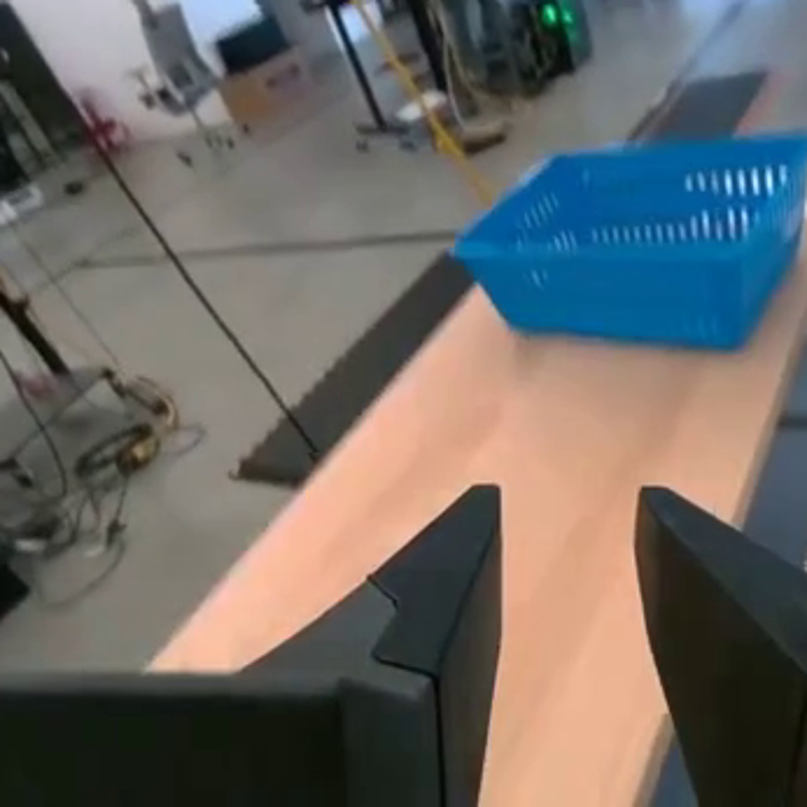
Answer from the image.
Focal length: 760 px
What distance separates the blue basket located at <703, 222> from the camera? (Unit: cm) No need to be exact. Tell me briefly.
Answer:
Maybe 42 cm.
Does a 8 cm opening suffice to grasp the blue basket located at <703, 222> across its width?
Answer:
No
